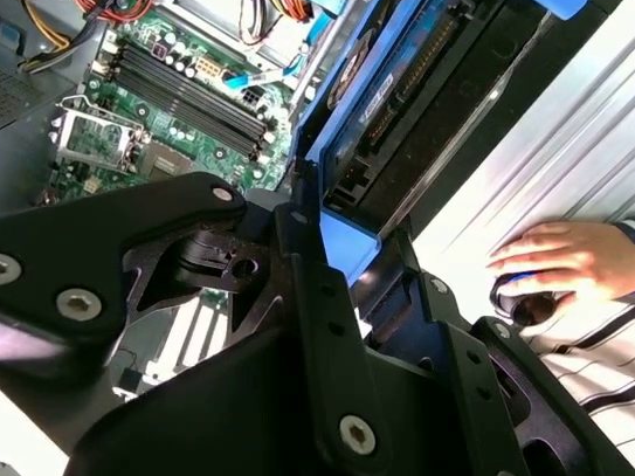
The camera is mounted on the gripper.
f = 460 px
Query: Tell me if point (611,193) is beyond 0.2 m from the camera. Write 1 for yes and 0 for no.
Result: 1
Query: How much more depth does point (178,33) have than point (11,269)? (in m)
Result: 0.299 m
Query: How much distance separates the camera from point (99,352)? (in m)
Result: 0.065 m
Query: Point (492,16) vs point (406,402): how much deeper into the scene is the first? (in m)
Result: 0.034 m
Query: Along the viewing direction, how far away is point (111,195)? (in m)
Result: 0.089 m
